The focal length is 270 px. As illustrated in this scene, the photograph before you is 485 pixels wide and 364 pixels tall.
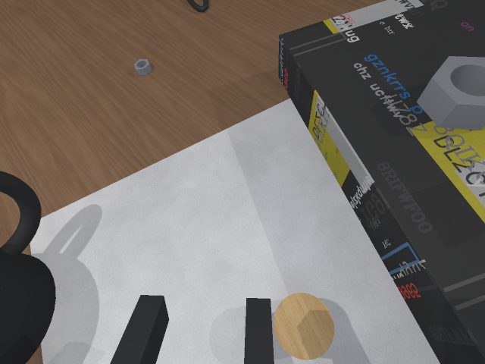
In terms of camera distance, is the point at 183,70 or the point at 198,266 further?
the point at 183,70

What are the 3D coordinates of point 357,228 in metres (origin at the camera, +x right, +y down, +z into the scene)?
(0.067, 0.027, 0.159)

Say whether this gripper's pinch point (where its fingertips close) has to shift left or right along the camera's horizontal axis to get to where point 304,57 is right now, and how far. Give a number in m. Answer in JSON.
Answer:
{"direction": "right", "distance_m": 0.052}

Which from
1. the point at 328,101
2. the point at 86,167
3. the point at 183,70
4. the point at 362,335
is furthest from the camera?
the point at 183,70

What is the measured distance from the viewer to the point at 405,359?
12.8cm

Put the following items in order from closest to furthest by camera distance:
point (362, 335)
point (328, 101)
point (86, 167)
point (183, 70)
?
1. point (362, 335)
2. point (328, 101)
3. point (86, 167)
4. point (183, 70)

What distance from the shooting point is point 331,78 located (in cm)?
16.3

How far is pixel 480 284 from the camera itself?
4.15 inches

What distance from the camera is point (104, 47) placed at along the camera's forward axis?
10.66 inches

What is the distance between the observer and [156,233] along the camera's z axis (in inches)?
6.77

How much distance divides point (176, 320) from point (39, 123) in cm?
20.7

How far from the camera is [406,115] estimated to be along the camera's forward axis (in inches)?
5.69

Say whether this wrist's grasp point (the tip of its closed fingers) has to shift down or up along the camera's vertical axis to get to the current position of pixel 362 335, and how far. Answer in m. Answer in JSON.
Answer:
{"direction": "down", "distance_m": 0.035}

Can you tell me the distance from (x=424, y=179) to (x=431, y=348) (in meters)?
0.080

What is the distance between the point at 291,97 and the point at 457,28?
4.25 inches

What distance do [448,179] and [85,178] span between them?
0.225 meters

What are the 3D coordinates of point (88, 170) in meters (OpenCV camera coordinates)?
(-0.116, -0.008, 0.204)

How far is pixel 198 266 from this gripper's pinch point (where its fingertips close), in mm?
73

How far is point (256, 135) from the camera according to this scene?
0.197 m

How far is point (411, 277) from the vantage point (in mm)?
125

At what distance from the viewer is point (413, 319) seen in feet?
0.443

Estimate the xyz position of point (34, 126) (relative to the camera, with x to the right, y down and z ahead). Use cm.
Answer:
(-17.9, -4.8, 23.2)

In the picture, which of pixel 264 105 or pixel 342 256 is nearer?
pixel 342 256

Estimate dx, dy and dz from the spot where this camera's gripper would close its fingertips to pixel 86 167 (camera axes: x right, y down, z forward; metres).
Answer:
(-0.107, -0.053, 0.117)

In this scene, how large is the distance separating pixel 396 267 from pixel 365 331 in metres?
0.036

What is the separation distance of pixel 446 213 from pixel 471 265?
22mm
